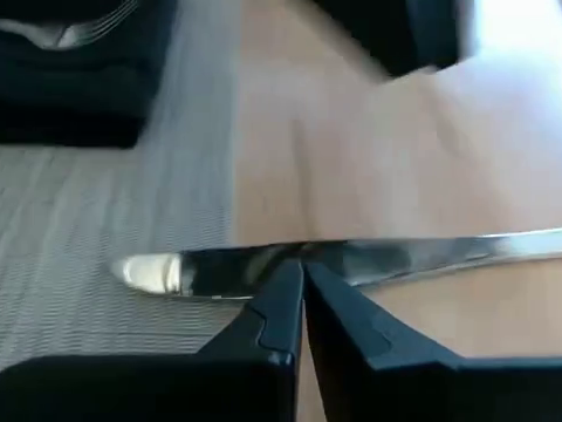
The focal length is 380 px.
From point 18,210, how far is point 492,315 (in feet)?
0.531

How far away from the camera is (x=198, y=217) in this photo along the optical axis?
0.131 m

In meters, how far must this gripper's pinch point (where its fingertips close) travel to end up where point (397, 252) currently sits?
0.038

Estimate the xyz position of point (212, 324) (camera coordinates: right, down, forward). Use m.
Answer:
(-0.020, 0.033, 0.110)

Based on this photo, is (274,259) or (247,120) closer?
(274,259)

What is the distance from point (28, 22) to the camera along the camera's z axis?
193mm

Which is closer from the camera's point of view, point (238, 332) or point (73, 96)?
point (238, 332)

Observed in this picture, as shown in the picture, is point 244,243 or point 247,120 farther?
point 247,120

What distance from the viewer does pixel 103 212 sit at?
13.1cm

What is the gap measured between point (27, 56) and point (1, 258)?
100 mm

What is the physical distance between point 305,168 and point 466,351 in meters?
0.083

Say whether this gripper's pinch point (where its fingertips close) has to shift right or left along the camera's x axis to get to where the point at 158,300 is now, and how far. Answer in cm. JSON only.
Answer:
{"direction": "left", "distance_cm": 4.3}

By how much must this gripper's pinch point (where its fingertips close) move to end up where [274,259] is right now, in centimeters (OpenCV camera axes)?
(-0.9, -0.3, 1.3)

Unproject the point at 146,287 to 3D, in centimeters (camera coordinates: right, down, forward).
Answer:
(-4.0, 2.3, 11.2)

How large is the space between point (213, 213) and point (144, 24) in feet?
0.407

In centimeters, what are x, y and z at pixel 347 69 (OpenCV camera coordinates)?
(3.4, -7.4, 19.9)

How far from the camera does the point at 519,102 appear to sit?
196mm

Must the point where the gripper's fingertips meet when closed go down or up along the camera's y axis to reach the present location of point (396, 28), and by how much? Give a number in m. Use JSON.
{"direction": "up", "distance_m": 0.055}

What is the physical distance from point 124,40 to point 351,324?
0.578 feet

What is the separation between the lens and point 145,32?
189mm

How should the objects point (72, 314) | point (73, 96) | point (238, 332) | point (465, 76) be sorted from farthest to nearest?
point (465, 76) → point (73, 96) → point (72, 314) → point (238, 332)

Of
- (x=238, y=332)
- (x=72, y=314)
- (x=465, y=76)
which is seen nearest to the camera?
(x=238, y=332)

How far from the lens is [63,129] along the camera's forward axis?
15.2 centimetres

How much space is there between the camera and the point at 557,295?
12.7 cm

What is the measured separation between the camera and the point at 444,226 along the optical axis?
0.139m

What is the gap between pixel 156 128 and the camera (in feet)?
0.522

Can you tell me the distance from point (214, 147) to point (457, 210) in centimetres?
9.8
